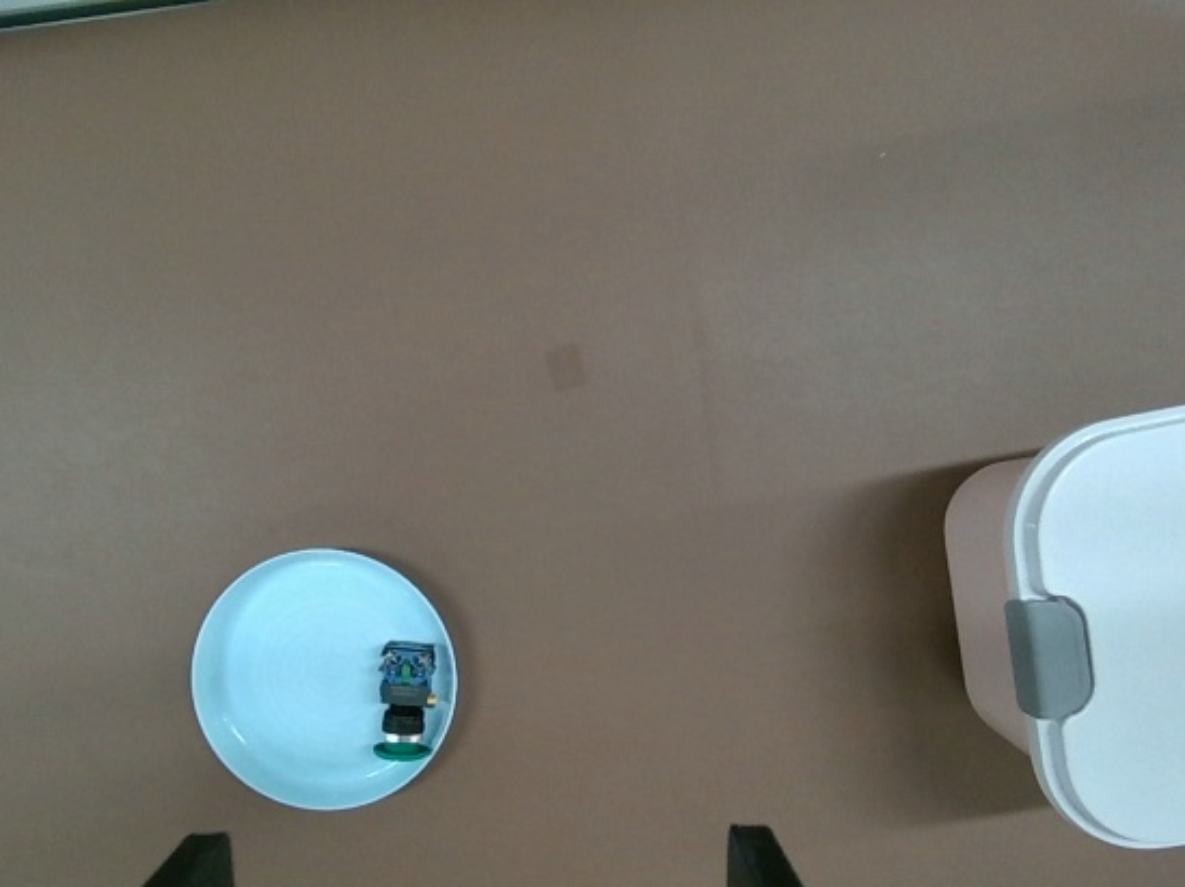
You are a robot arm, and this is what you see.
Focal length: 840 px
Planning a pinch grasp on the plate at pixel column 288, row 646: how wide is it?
0.185 m
